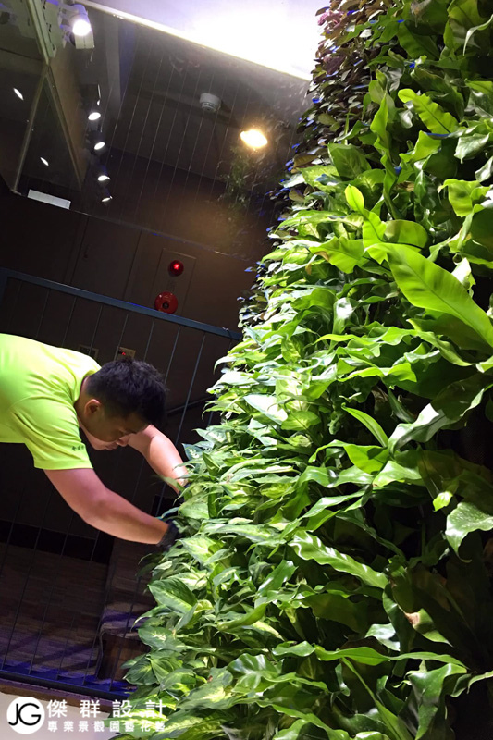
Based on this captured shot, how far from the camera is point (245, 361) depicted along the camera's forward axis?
1438 mm

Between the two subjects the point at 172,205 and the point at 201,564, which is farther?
the point at 172,205

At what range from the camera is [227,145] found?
3994 mm

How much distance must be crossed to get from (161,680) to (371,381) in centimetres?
76

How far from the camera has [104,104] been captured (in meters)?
3.80

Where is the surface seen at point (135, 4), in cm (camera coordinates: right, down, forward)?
(-65, -214, 369)

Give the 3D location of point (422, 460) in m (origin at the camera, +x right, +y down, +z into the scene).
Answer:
(0.19, 0.10, 0.67)

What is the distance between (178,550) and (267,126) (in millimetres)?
3134

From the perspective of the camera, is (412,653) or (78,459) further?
(78,459)

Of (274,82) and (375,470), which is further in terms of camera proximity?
(274,82)

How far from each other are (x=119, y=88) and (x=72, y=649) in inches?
123

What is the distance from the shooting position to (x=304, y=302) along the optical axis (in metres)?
1.01

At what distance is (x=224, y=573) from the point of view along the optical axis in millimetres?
1087

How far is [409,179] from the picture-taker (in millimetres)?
913

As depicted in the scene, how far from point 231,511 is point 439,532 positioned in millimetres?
643

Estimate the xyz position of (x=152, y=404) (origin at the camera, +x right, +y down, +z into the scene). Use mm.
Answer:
(-342, 126, 2287)

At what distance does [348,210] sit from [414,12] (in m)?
0.32

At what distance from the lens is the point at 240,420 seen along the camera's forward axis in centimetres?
155

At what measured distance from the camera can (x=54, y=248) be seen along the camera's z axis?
3938 mm

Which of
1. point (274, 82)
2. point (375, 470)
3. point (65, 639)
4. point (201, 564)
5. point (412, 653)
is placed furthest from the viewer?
point (274, 82)

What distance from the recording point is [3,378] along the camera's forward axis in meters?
2.21

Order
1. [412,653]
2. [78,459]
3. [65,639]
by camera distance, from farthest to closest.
[65,639]
[78,459]
[412,653]

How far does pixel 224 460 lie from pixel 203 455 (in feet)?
0.41
